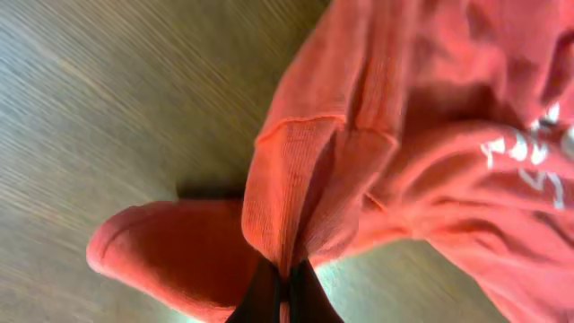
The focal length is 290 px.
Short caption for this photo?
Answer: Gripper holding crumpled red fabric
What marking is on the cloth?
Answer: It has white lettering or printing near the right edge of the view.
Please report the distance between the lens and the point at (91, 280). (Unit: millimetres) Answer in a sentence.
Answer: In this image, the depth of the point at (91, 280) is roughly 178 millimeters.
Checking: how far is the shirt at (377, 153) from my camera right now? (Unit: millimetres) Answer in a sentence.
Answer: The photo places the shirt at (377, 153) at a depth of 171 millimeters.
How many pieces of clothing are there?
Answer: One
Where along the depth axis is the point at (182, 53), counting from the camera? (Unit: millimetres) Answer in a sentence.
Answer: The point at (182, 53) sits 142 millimeters from the camera.
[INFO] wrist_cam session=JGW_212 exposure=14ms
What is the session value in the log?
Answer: The session value is JGW_212.
